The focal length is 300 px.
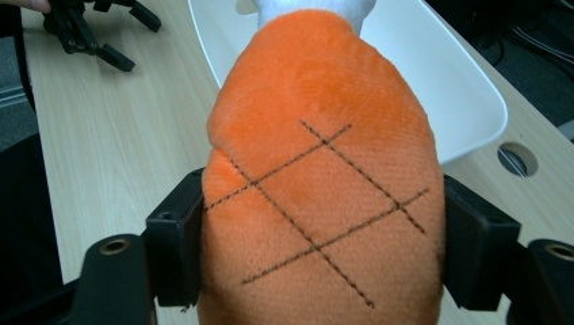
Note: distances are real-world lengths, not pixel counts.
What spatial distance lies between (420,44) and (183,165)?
0.931 feet

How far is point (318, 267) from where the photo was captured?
0.066 metres

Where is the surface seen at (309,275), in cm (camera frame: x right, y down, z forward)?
(0.5, 2.5, 6.6)

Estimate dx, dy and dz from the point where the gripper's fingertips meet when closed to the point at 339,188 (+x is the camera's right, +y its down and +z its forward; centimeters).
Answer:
(0.3, 0.0, -4.4)

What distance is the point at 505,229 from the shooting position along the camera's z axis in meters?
0.064

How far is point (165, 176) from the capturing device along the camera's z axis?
334 mm

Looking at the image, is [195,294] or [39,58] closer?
[195,294]

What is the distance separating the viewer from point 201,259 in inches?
3.02

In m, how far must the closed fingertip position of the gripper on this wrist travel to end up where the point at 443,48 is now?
0.227

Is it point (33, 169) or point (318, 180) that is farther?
point (33, 169)

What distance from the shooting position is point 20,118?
1107 mm

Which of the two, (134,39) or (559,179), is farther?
(134,39)

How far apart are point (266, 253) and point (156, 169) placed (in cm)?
30.7

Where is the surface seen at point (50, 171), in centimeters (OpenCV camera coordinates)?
(-26.7, 1.0, 33.0)

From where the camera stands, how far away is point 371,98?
0.238 feet

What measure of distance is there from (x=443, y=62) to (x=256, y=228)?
269mm

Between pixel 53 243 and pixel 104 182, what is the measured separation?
0.483 ft

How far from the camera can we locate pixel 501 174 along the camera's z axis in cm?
35.7

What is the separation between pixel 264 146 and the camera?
0.237ft

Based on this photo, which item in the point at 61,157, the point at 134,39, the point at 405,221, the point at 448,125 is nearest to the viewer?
the point at 405,221

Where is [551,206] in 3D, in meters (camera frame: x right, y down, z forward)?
(0.311, 0.052, 0.343)

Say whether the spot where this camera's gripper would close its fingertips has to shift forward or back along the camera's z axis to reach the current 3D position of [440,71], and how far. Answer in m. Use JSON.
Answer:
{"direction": "forward", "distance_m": 0.160}

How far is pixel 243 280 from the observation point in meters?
0.068

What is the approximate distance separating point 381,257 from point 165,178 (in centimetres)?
31.1

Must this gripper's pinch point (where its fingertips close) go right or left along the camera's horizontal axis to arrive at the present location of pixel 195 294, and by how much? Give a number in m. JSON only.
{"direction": "left", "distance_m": 0.032}

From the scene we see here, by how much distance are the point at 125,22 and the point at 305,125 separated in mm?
488

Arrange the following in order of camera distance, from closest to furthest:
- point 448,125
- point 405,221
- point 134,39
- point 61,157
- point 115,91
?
point 405,221 < point 448,125 < point 61,157 < point 115,91 < point 134,39
